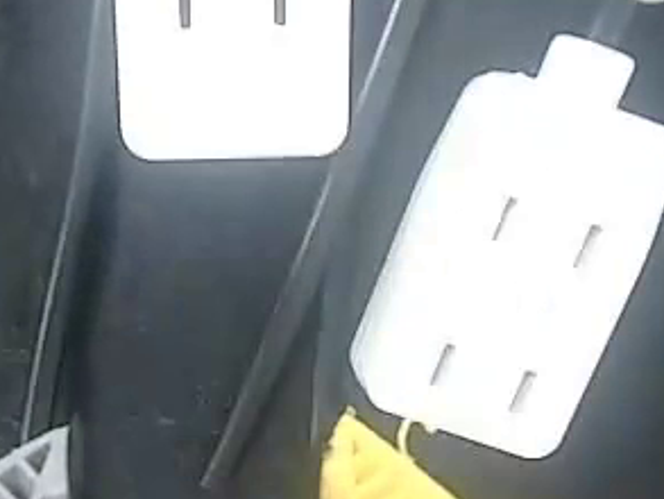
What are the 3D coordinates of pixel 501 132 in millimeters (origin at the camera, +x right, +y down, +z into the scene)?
(21, -14, 134)

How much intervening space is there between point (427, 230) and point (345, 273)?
0.022 metres

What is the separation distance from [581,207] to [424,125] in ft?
0.092

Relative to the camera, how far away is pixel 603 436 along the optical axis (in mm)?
167

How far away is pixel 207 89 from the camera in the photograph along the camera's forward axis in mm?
129

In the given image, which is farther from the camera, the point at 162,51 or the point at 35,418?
the point at 35,418

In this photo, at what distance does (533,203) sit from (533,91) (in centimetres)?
1.4

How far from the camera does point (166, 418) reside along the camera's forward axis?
6.24 inches

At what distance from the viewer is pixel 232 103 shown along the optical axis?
0.130m

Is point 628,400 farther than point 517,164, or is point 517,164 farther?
point 628,400

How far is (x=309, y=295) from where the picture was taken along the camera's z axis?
15.5 centimetres

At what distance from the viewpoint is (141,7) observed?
0.126 metres

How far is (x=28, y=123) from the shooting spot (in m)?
0.147

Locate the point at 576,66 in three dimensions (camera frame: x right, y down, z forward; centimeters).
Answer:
(3.0, -2.2, 13.6)

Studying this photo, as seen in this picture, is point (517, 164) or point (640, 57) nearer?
point (517, 164)

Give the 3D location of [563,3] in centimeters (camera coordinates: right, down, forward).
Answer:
(3.1, -3.4, 15.2)

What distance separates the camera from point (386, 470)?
126mm

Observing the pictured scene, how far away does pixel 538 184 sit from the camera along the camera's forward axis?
0.442ft

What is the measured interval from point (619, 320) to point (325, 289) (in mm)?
45

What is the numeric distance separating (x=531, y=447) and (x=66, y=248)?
2.82 inches

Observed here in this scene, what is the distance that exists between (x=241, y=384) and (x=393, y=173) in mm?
39
